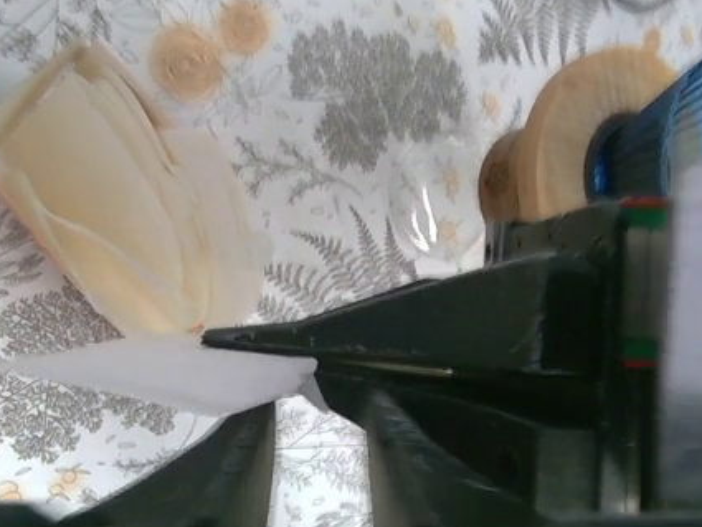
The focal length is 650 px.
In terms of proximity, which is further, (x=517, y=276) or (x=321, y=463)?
(x=321, y=463)

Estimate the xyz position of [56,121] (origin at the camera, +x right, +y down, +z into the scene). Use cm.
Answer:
(-10.1, -4.9, 22.2)

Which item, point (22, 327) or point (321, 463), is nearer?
point (22, 327)

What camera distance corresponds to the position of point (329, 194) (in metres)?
0.401

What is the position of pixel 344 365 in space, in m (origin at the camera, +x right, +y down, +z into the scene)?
(-0.002, 0.026, 0.163)

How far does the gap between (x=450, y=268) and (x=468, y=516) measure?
37.9 centimetres

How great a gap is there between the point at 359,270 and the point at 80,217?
21.0cm

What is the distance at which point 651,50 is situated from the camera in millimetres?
546

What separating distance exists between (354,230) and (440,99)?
4.28 inches

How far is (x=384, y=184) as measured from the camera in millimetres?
421

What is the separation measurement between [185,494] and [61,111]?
18.2 cm

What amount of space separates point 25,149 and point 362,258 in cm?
23.4

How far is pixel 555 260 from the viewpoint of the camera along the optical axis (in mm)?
117

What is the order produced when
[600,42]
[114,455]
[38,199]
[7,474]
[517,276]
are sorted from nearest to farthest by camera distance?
1. [517,276]
2. [38,199]
3. [7,474]
4. [114,455]
5. [600,42]

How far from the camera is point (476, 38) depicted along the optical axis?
0.454 metres

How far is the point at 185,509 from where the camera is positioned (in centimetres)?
7.5

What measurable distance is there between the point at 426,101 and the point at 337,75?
6.7 cm

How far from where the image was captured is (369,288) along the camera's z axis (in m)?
0.417

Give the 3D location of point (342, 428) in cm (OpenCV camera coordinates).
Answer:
(-0.5, 10.7, 41.1)

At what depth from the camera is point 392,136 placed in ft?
1.387

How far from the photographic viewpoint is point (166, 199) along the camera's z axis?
24.8cm

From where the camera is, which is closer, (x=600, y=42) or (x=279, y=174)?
(x=279, y=174)

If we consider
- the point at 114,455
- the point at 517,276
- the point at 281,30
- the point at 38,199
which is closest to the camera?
the point at 517,276
